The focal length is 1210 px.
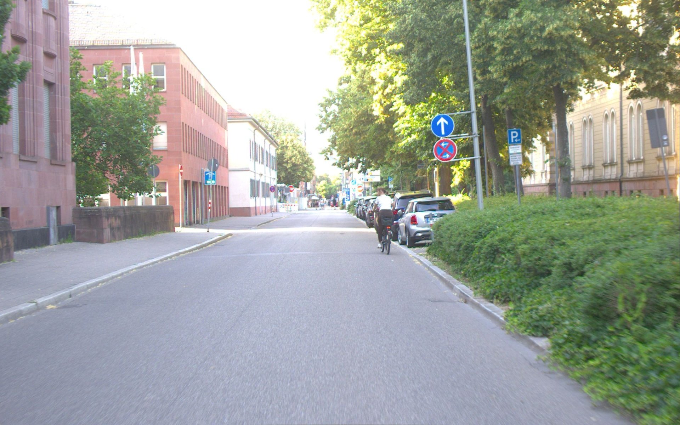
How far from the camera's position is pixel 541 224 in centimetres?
1963

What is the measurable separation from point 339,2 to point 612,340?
47541mm

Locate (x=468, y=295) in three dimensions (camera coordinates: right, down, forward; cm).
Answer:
(209, 139, 1941)

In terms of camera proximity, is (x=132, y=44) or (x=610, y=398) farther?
(x=132, y=44)

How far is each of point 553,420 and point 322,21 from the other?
4841 cm

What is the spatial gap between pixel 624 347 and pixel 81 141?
29.7m

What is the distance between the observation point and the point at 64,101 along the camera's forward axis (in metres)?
36.4

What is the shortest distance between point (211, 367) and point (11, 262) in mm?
15835

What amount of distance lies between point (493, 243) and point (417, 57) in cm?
2288

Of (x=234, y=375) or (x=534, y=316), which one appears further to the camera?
(x=534, y=316)

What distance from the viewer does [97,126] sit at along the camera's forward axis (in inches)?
1696

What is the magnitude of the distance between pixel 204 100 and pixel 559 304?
57245 millimetres

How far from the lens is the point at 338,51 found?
5076 centimetres

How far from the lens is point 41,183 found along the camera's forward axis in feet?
105

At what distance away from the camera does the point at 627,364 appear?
9.01m

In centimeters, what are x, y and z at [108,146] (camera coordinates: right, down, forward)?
(-806, -217, 4261)

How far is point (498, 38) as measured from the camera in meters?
33.5

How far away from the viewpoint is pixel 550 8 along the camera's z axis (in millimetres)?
31227

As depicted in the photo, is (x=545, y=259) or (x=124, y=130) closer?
(x=545, y=259)

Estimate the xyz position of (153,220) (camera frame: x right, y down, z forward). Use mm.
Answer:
(-6811, 458, 44990)

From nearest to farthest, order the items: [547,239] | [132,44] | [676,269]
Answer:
1. [676,269]
2. [547,239]
3. [132,44]

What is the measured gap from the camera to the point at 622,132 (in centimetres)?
7769

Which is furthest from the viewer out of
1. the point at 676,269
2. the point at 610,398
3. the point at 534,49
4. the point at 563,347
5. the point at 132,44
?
the point at 132,44
